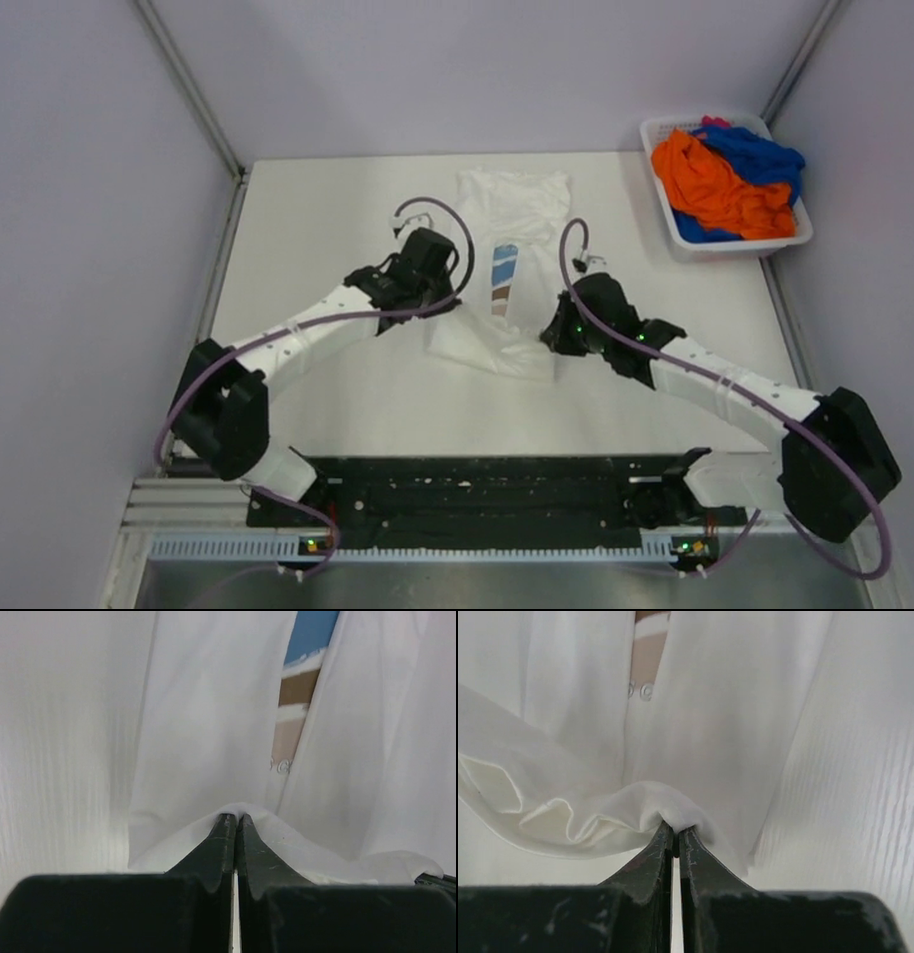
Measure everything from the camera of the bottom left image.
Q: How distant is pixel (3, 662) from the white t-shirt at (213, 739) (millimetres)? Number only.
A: 149
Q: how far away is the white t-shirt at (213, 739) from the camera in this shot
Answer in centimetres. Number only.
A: 25.2
